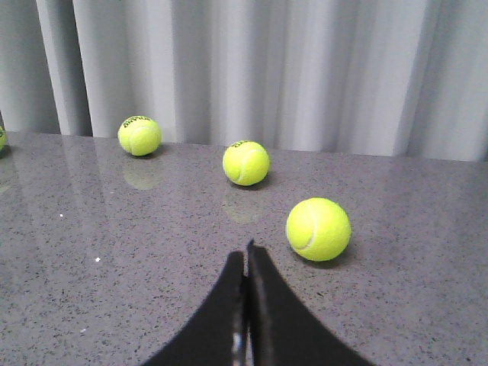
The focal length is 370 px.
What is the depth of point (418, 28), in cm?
58.6
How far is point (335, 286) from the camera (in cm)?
37.0
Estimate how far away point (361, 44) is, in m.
0.638
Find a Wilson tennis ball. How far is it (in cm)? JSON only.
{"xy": [139, 133], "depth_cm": 60.3}
